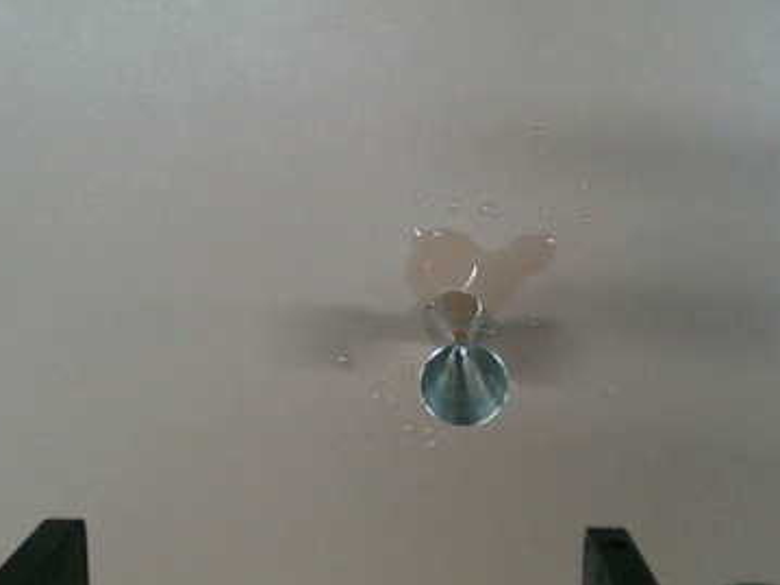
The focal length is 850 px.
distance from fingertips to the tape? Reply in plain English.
I can't find the tape in this picture.

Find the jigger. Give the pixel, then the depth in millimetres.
[463, 379], 456 mm

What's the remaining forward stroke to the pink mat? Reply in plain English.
I can't find the pink mat in this picture.

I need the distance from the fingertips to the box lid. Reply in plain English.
No box lid in view, so I can't say.

